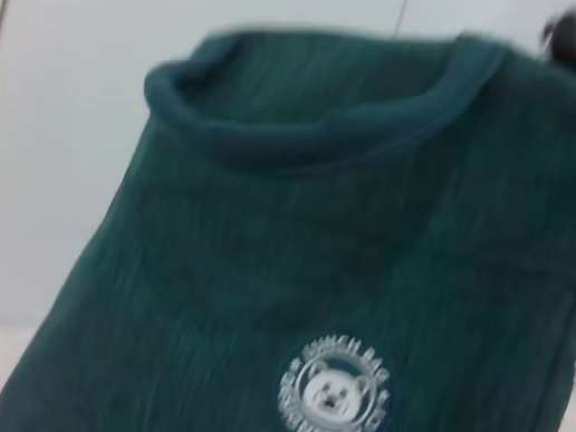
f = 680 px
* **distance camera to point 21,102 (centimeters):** 44.6
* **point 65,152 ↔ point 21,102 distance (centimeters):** 4.5
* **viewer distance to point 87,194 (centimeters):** 49.6
